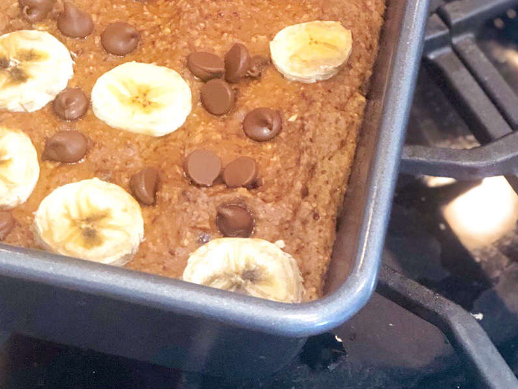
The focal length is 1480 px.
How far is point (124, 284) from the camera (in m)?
0.369
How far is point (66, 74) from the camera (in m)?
0.450
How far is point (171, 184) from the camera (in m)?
0.432
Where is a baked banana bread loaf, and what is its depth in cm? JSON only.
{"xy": [182, 30], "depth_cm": 46.1}
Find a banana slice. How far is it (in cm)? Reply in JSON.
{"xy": [246, 269], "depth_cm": 41.0}
